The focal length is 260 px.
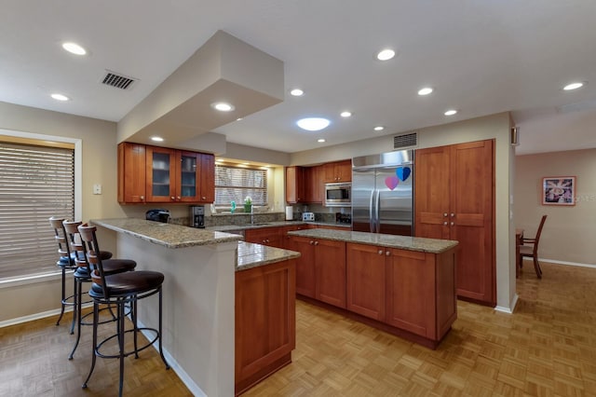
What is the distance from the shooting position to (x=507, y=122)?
3.13 meters

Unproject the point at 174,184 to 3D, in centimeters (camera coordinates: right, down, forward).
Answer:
(-182, -20, 379)

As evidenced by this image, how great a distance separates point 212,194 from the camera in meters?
4.22

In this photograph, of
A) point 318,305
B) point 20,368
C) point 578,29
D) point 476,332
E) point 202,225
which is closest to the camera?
point 578,29

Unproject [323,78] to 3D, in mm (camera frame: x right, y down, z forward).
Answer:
(226, -1057, 2277)

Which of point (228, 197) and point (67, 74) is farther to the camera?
point (228, 197)

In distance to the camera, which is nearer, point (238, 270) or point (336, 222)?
point (238, 270)

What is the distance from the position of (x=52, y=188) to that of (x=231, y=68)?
10.4 feet

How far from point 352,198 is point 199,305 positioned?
11.3ft

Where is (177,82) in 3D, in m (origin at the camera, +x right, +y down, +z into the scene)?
(-0.97, -0.94, 2.08)

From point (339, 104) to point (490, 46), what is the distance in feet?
4.63

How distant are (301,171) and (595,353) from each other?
4780 mm

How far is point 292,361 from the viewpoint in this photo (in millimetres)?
2154

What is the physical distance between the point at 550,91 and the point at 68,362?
5046mm

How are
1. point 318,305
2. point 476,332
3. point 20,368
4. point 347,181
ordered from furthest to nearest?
point 347,181 > point 318,305 > point 476,332 > point 20,368

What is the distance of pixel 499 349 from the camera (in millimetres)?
2326

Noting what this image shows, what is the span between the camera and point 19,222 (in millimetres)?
3039

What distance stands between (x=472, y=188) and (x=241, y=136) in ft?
11.4

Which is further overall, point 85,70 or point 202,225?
point 202,225

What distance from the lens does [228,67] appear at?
1645 mm

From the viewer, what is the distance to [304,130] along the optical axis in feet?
12.9

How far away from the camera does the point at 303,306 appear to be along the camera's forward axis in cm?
329

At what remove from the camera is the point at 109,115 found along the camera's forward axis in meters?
3.21
